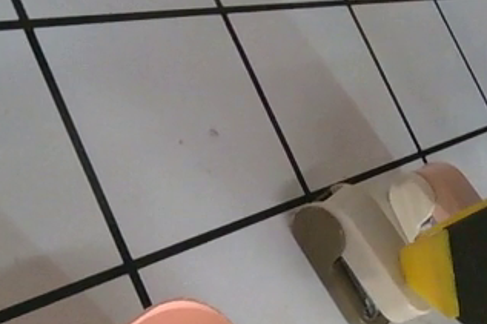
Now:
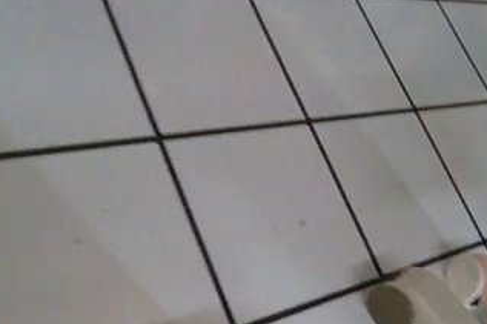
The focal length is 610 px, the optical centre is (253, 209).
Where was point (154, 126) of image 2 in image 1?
[20, 9]
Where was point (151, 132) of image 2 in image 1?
[15, 17]
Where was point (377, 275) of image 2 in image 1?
[303, 194]
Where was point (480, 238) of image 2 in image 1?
[417, 150]
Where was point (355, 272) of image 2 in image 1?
[277, 191]
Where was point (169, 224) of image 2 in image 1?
[41, 136]
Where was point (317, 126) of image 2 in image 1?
[232, 17]
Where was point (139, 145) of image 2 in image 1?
out of view
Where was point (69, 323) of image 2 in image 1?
out of view
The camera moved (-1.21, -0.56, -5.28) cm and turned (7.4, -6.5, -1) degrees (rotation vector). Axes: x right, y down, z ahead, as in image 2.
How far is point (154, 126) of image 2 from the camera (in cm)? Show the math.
Match in image 1: (20, 9)
Lens distortion: small
Corrected for the turn = (20, 9) rotated by (-7.4, 6.5, 1) degrees = (105, 95)
Parallax in x = 105 - 154 = -49 px
Pixels from centre = 105 - 253 = -148 px
Depth = (focal length * move right - pixels from centre * move ahead) / parallax = (610 * (-1.21) - (-148) * (-5.28)) / (-49) = (-738.1 - 781.44) / (-49) = -1519.54 / (-49) = 31.0 cm
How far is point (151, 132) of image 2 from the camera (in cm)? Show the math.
Match in image 1: (15, 17)
Lens distortion: small
Corrected for the turn = (15, 17) rotated by (-7.4, 6.5, 1) degrees = (100, 103)
Parallax in x = 100 - 151 = -51 px
Pixels from centre = 100 - 253 = -153 px
Depth = (focal length * move right - pixels from centre * move ahead) / parallax = (610 * (-1.21) - (-153) * (-5.28)) / (-51) = (-738.1 - 807.84) / (-51) = -1545.94 / (-51) = 30.3 cm
